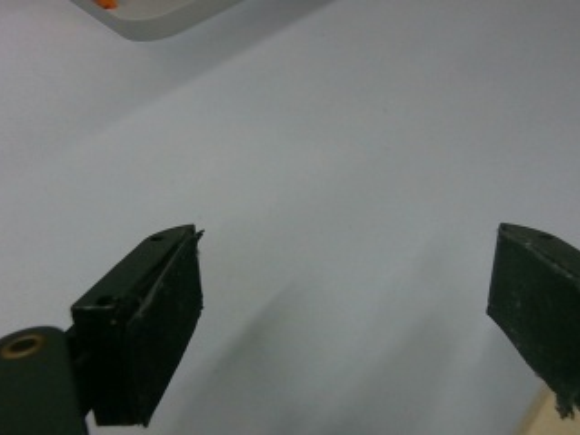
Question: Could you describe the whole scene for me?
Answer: The view looks down on a smooth, pale surface that is mostly bare, with soft shadows across it. Dark, worn gripper fingers reach in from the left and right edges. A rounded corner of a light grey container with a bit of orange in it shows at the top left, and something tan peeks in at the bottom right.

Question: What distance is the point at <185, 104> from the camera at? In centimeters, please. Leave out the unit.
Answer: 19.0

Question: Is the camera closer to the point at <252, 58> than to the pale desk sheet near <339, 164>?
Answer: No.

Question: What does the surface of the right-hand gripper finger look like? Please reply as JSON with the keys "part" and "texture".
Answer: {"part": "right gripper finger", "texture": "dark and scuffed, with a ragged lower tip"}

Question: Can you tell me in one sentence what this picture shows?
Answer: Two dark gripper fingers are held open over a mostly empty pale surface, with part of a light grey tray-like object at the top left.

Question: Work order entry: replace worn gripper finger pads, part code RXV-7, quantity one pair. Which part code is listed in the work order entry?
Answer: RXV-7

